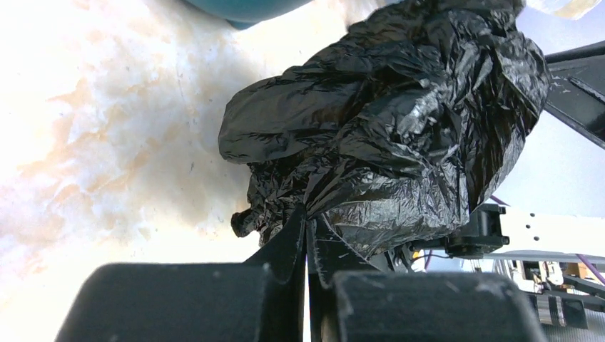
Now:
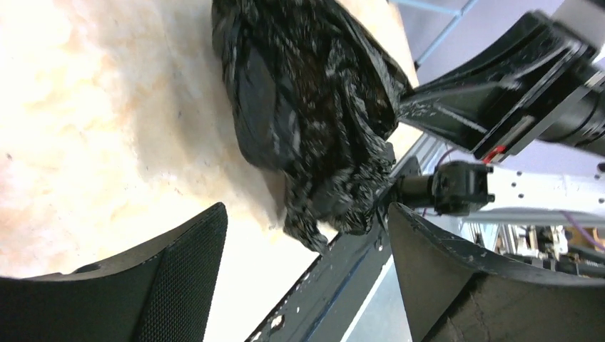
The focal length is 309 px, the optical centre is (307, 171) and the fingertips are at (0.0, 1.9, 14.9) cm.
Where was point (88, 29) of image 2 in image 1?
[97, 77]
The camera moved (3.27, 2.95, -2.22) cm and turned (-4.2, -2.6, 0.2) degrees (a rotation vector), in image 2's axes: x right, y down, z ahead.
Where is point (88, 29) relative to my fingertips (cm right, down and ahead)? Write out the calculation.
Match in image 1: (97, 77)
Lens distortion: small
Without the rotation = (97, 77) rotated by (4.2, 2.6, -0.2) degrees = (112, 56)
Disparity in y = 56 - 29 = 27 px
Pixels from centre = 56 - 171 = -115 px
Depth = (focal length · move down - pixels from centre · move ahead) / disparity = (309 · 2.95 - (-115) · (-2.22)) / 27 = (911.55 - 255.3) / 27 = 656.25 / 27 = 24.3 cm
Right of the camera ≈ -17.5 cm
Down from the camera ≈ -11.3 cm
Offset = (right, down, depth) - fingertips = (-17.5, -11.3, 24.3) - (0.0, 1.9, 14.9) = (-17.5, -13.2, 9.4) cm
Between the fingers? no
